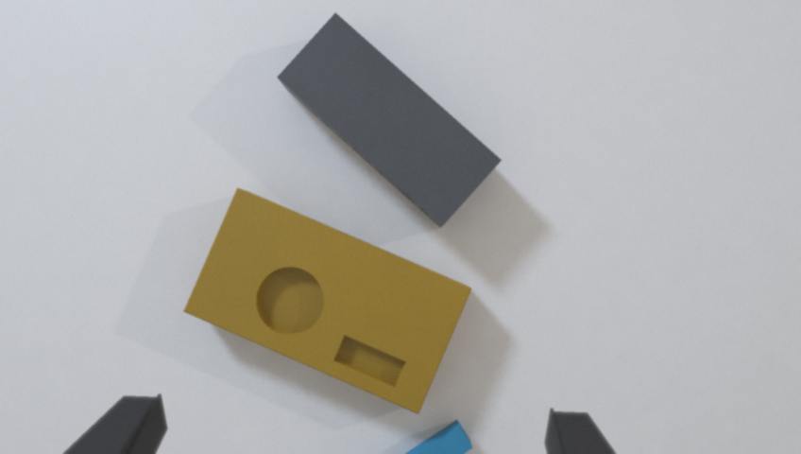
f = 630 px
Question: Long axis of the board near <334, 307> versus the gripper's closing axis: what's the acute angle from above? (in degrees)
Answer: 21

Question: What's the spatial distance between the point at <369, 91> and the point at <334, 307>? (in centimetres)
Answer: 7.3

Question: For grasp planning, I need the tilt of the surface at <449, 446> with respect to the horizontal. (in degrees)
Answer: 0

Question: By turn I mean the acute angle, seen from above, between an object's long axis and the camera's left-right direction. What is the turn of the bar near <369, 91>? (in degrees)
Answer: 42

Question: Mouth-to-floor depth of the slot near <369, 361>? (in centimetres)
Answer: 0.4

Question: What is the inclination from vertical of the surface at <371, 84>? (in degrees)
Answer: 90

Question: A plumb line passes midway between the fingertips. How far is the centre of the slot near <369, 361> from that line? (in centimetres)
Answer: 0.3

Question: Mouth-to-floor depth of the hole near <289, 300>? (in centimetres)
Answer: 0.5

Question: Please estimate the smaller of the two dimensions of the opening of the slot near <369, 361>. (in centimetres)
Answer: 0.9

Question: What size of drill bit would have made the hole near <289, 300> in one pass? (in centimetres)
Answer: 2.3

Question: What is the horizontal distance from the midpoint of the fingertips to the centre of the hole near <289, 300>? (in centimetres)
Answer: 3.4

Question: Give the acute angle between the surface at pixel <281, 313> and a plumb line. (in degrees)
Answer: 90

